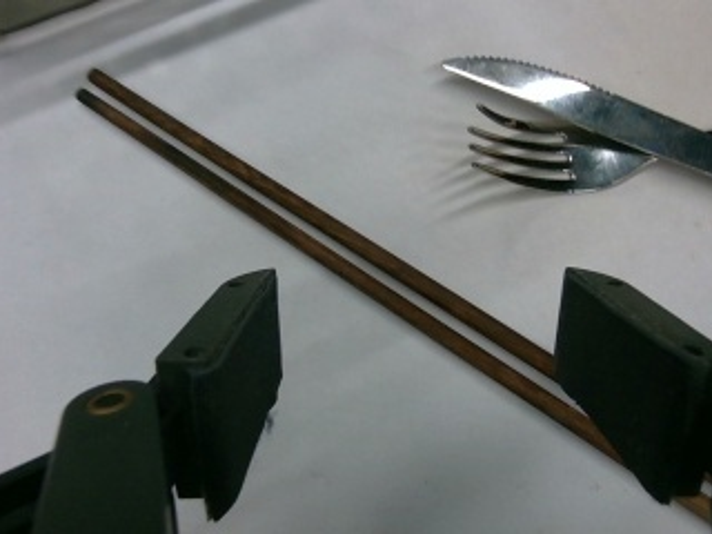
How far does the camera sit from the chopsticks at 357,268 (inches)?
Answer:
Around 5.9 in.
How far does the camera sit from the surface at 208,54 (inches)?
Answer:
Around 6.5 in.
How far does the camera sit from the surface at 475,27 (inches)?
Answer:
Around 6.6 in.
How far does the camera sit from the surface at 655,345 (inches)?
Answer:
Around 2.4 in.
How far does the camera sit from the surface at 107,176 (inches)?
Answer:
Around 6.1 in.
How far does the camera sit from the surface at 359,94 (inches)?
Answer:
Around 6.4 in.
